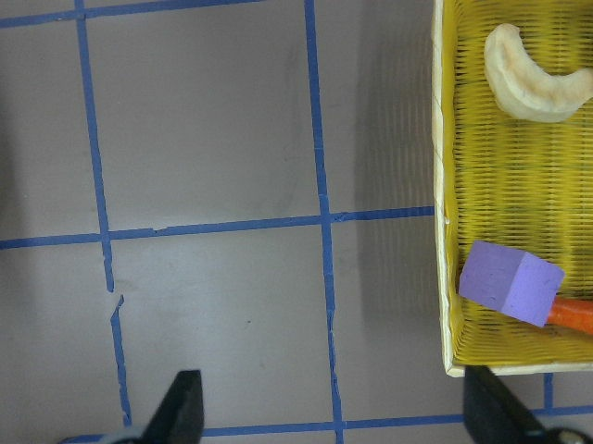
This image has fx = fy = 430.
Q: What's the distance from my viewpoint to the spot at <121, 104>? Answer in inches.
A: 18.2 in
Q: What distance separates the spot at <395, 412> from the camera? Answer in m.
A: 0.488 m
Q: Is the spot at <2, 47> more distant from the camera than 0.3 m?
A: yes
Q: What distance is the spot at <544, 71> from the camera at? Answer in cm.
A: 41.4 cm
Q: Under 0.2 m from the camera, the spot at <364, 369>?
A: no
